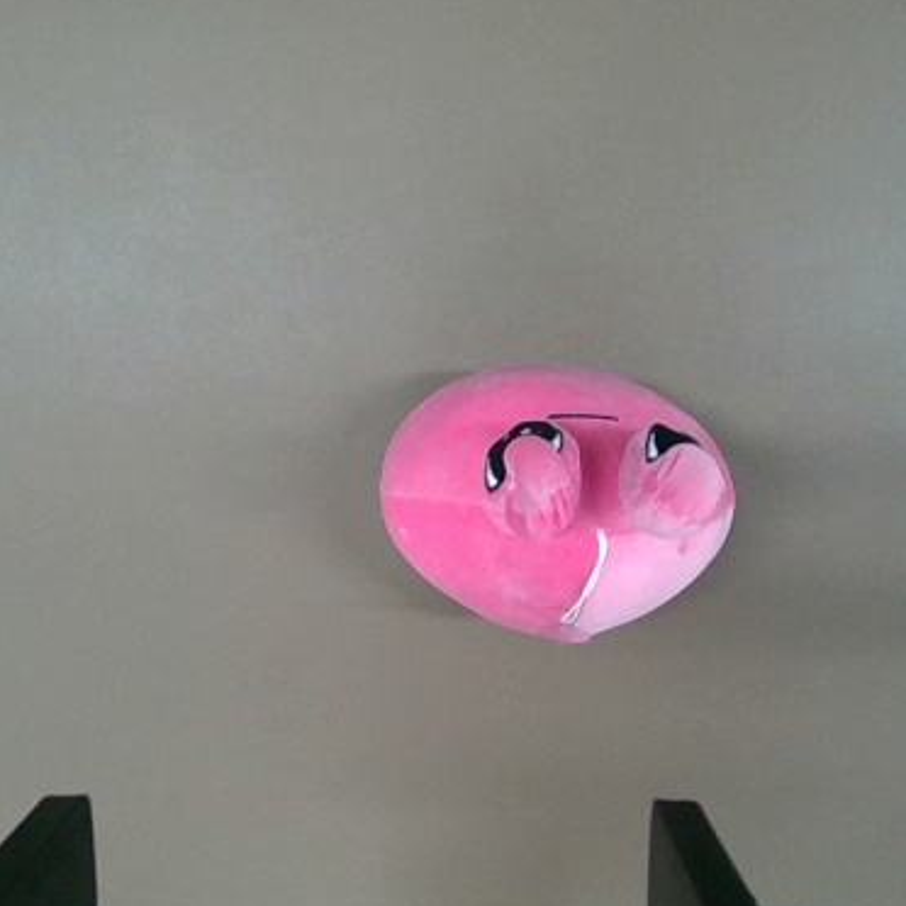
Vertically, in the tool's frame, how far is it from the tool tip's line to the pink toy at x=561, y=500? Around 0.040 meters up, I think.
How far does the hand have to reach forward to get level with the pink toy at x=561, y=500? Around 0.250 meters forward.
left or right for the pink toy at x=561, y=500 The answer is right.
